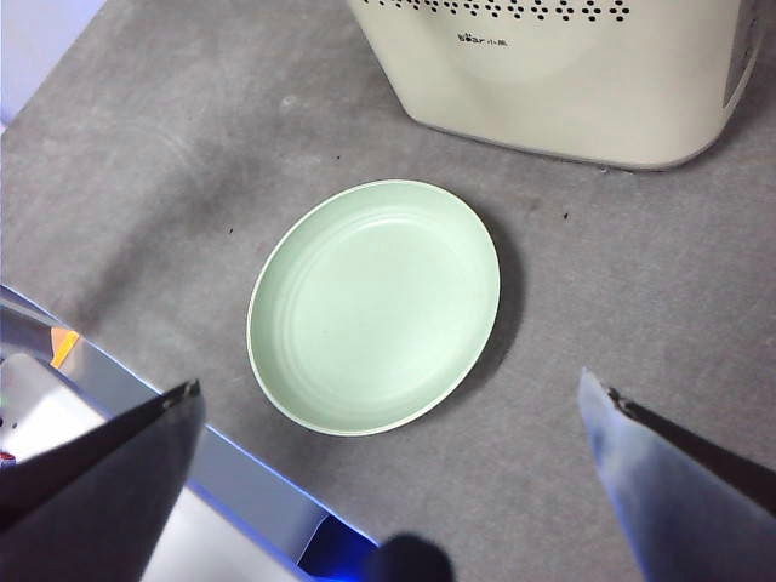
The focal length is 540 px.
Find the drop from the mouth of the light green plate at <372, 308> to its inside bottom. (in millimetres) 21
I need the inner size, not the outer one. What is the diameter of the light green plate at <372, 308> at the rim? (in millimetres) 181
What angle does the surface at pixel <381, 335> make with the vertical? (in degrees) 88
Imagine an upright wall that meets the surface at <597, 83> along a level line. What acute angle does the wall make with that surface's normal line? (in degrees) 90
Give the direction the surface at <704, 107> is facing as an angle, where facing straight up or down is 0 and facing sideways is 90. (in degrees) 89
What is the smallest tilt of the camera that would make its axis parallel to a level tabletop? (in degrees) 57
